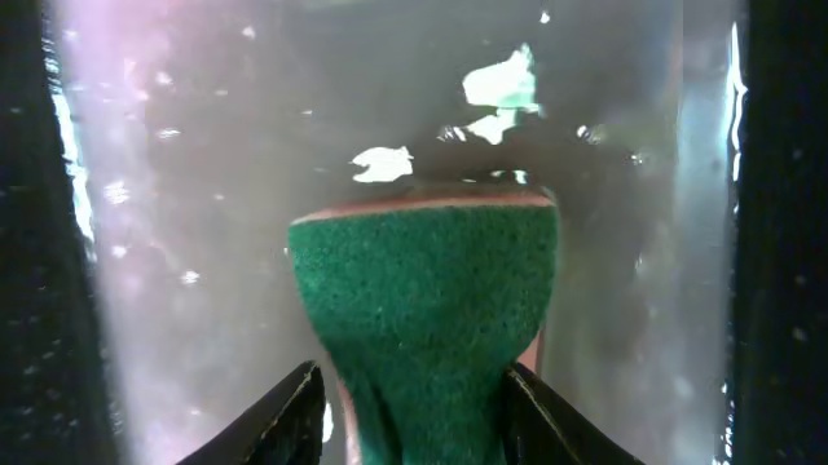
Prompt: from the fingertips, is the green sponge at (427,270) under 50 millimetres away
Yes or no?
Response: yes

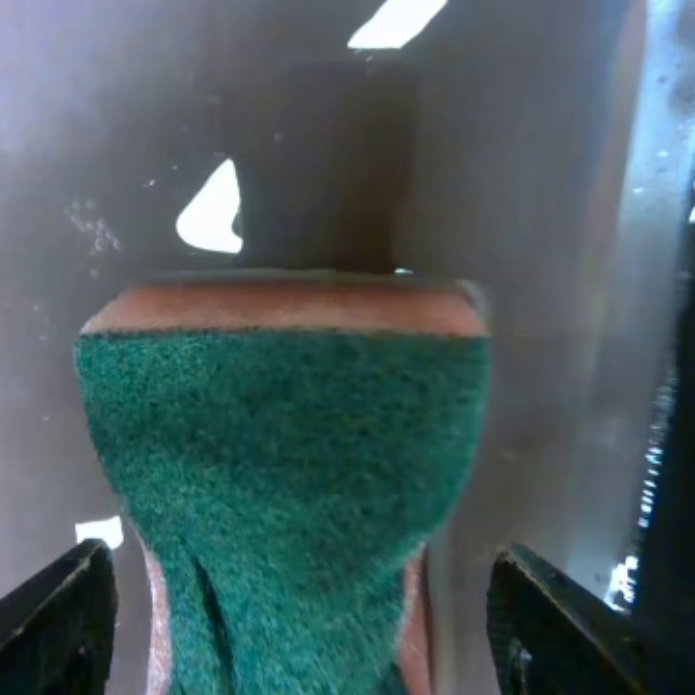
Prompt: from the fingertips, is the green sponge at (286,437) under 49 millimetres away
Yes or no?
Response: yes

